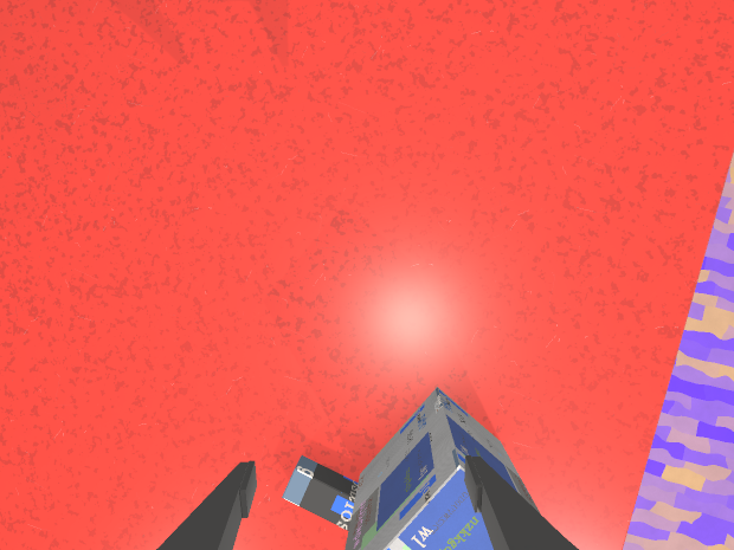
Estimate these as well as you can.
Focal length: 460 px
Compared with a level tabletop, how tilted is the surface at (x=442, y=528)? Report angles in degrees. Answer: 0
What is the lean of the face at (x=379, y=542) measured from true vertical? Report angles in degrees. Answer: 0
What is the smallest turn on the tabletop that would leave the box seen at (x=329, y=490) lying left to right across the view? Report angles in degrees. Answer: 24
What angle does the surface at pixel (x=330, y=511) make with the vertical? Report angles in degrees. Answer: 90
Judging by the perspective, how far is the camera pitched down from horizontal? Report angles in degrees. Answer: 85
